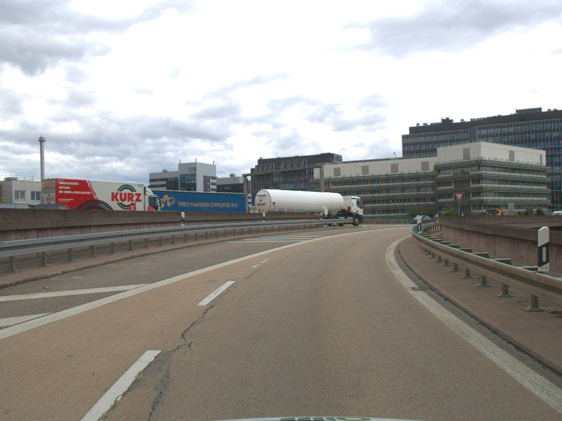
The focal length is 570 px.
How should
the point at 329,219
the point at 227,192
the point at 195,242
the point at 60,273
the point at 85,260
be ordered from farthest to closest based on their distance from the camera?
the point at 227,192, the point at 329,219, the point at 195,242, the point at 85,260, the point at 60,273

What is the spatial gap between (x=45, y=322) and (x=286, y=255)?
1224 cm

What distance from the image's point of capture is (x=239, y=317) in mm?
8085

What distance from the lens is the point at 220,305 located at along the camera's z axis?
9103 millimetres

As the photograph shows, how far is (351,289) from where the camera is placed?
11264 millimetres

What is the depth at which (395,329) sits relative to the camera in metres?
7.50

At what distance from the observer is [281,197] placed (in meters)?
53.0

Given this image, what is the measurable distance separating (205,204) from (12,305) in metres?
56.8

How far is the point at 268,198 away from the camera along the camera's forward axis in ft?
170

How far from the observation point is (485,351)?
6338 millimetres

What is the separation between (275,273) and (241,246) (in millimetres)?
9717

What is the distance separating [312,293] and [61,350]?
17.4 feet

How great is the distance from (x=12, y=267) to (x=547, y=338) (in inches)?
458

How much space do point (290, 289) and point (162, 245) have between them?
37.8ft

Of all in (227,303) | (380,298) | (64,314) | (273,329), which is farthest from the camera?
(380,298)

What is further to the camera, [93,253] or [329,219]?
[329,219]

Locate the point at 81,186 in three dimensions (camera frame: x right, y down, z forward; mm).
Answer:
(-15222, -1754, 43751)

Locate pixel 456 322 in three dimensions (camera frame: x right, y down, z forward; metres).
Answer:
(2.50, 1.51, 8.00)

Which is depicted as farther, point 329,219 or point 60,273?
point 329,219

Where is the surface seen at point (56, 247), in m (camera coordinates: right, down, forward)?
(-5.28, 0.83, 13.49)

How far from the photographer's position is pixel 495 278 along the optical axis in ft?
29.4

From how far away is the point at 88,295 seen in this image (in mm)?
9857

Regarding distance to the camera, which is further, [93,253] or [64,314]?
[93,253]
